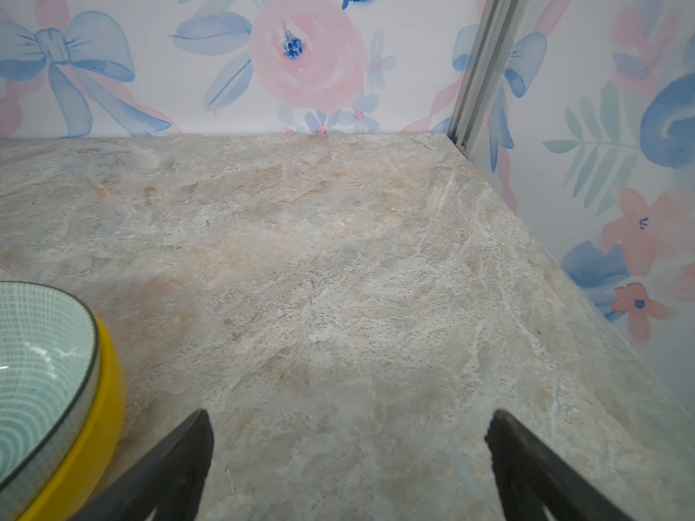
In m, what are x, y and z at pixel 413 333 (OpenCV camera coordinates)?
(0.048, 0.050, 0.214)

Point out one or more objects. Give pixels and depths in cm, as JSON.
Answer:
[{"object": "yellow bowl", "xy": [100, 406], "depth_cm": 11.5}, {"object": "pale teal bowl", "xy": [14, 361], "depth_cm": 14.7}]

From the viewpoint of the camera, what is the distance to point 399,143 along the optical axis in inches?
16.56

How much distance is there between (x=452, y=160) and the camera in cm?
39.8

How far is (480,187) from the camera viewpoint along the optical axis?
1.185ft

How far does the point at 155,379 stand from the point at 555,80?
0.407 metres

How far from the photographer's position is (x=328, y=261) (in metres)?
0.256

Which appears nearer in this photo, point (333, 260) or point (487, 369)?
point (487, 369)

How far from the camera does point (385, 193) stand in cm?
33.4

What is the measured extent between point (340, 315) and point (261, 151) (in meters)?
0.249

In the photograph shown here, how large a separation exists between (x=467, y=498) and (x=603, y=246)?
0.732ft

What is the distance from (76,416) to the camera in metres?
0.107

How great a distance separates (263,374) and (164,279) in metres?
0.111

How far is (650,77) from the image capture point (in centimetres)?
20.8

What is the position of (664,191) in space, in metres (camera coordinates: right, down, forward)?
(0.228, -0.046, 0.204)

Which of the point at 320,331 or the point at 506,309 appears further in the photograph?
the point at 506,309

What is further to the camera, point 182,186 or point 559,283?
point 182,186

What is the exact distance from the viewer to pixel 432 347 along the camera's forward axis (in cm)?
20.8
